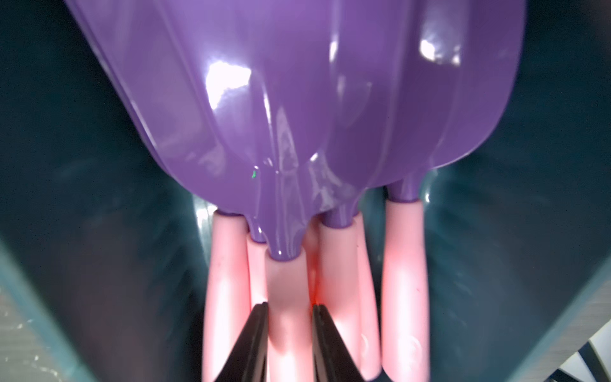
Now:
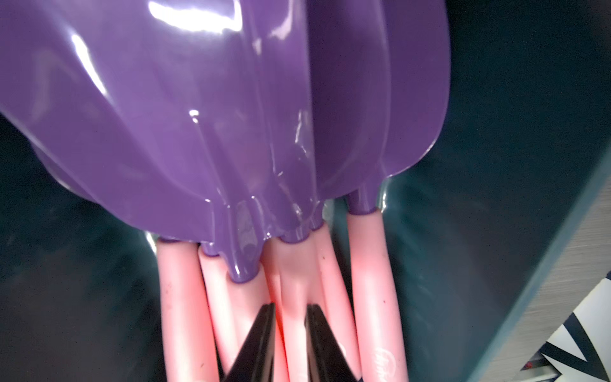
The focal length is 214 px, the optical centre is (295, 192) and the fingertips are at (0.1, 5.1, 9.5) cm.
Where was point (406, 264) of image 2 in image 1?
[442, 261]
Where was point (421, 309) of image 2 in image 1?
[455, 307]
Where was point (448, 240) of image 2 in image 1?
[495, 237]
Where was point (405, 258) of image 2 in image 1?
[441, 255]
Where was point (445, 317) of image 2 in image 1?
[484, 316]
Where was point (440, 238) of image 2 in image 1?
[486, 235]
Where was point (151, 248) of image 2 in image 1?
[195, 216]
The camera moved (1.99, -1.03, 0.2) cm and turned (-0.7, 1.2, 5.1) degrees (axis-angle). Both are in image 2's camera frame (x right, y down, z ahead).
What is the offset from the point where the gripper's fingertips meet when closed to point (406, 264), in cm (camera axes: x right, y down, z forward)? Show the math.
Same point in image 1: (442, 261)
Lens distortion: small
Without the rotation = (442, 261) rotated by (0.7, -1.2, -5.1) degrees = (440, 244)
Shift in x = 440 − 406 = 34 px
Pixels from centre = 440 − 295 = 145 px
Depth = (focal length × move right − pixels from centre × move ahead) ÷ shift = (214 × 1.99 − 145 × 0.2) ÷ 34 = (425.86 − 29) ÷ 34 = 396.86 ÷ 34 = 11.7 cm
Right of the camera ≈ 6.1 cm
Down from the camera ≈ 3.7 cm
Offset = (right, down, depth) − fingertips = (6.1, 3.7, 11.7) − (0.1, 5.1, 9.5) = (6.0, -1.4, 2.2) cm
Would closing now pinch that exact spot? no
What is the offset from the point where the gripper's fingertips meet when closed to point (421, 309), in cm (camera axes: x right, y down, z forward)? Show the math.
Same point in image 1: (455, 307)
Lens distortion: small
Without the rotation = (455, 307) rotated by (0.7, -1.2, -5.1) degrees = (456, 288)
Shift in x = 456 − 421 = 35 px
Pixels from centre = 456 − 295 = 161 px
Depth = (focal length × move right − pixels from centre × move ahead) ÷ shift = (214 × 1.99 − 161 × 0.2) ÷ 35 = (425.86 − 32.2) ÷ 35 = 393.66 ÷ 35 = 11.2 cm
Right of the camera ≈ 6.6 cm
Down from the camera ≈ 5.7 cm
Offset = (right, down, depth) − fingertips = (6.6, 5.7, 11.2) − (0.1, 5.1, 9.5) = (6.5, 0.6, 1.7) cm
Would closing now pinch that exact spot? no
